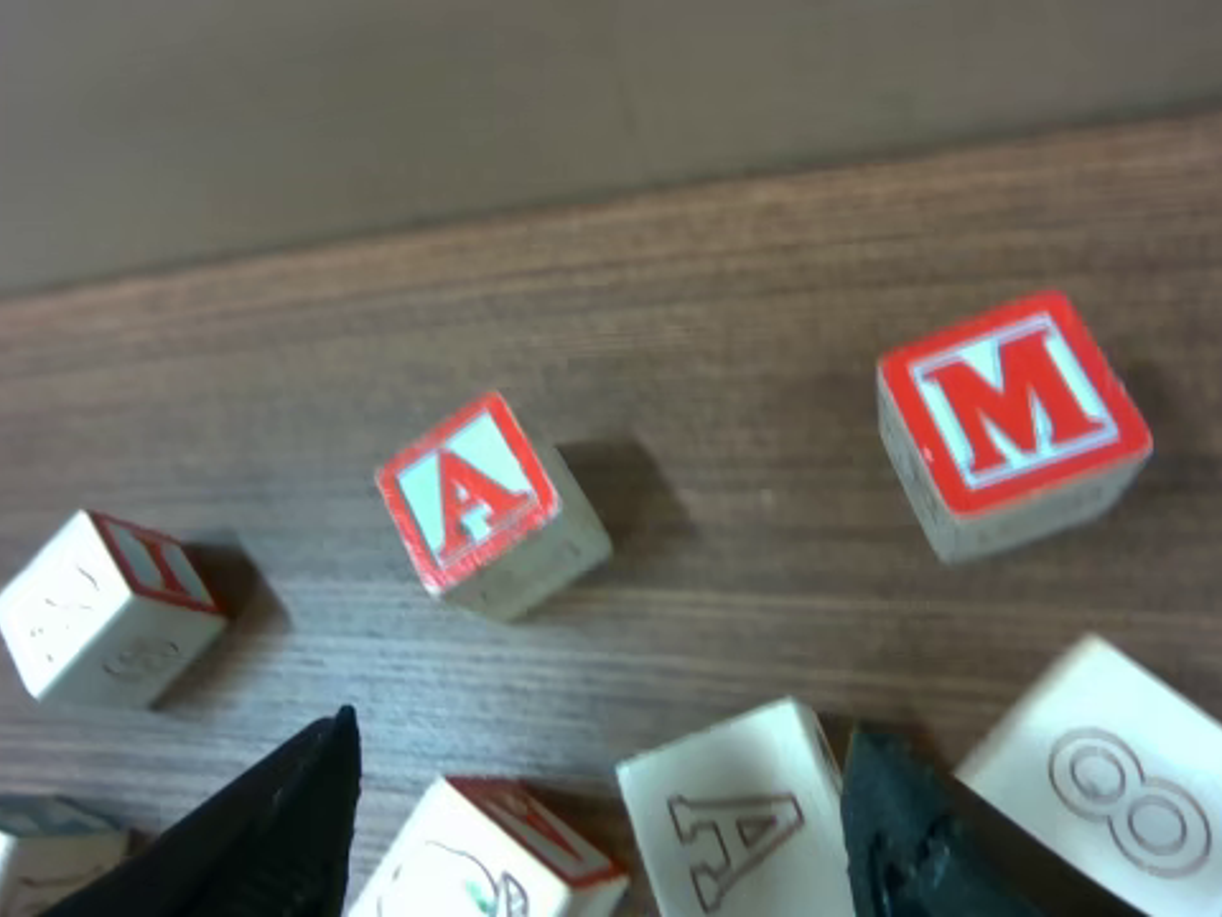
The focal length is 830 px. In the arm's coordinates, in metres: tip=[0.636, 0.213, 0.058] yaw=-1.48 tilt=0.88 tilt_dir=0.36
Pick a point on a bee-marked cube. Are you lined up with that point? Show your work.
Bee-marked cube: at (108, 612)
Spot straight below the gripper: (660, 771)
Gap right in the image: about -0.119 m
Gap up in the image: about 0.032 m
Image right, in the arm's axes = (cos(yaw), sin(yaw)) = (cos(-1.48), sin(-1.48)) = (0.091, -0.996)
Image up, in the arm's axes = (-sin(yaw), cos(yaw)) = (0.996, 0.091)
Move = gap right * image right + gap up * image up = -0.119 * (0.091, -0.996) + 0.032 * (0.996, 0.091) = (0.021, 0.121) m
Target = tip + move = (0.636, 0.213) + (0.021, 0.121) = (0.657, 0.334) m
Length of the move = sqrt(0.021^2 + 0.121^2) = 0.123 m
Lined up (within 0.02 m)? 0.123 >= 0.02, so no
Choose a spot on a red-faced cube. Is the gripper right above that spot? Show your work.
Red-faced cube: at (502, 536)
Spot straight below the gripper: (660, 771)
Gap right in the image: about -0.029 m
Gap up in the image: about 0.040 m
Image right, in the arm's axes = (cos(yaw), sin(yaw)) = (cos(-1.48), sin(-1.48)) = (0.091, -0.996)
Image up, in the arm's axes = (-sin(yaw), cos(yaw)) = (0.996, 0.091)
Move = gap right * image right + gap up * image up = -0.029 * (0.091, -0.996) + 0.040 * (0.996, 0.091) = (0.037, 0.033) m
Target = tip + move = (0.636, 0.213) + (0.037, 0.033) = (0.673, 0.246) m
Length of the move = sqrt(0.037^2 + 0.033^2) = 0.050 m
Lined up (within 0.02 m)? 0.050 >= 0.02, so no
